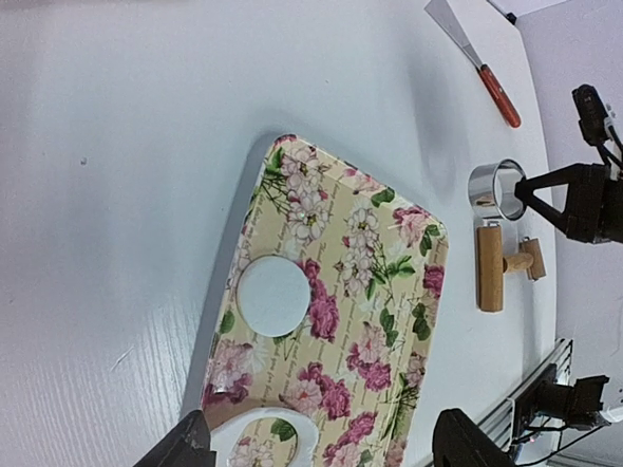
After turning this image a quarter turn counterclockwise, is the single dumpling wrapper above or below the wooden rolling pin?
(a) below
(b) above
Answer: (a) below
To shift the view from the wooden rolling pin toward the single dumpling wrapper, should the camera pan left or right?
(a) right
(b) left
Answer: (b) left
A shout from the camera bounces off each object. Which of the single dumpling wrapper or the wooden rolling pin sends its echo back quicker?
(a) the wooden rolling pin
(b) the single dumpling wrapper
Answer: (b) the single dumpling wrapper
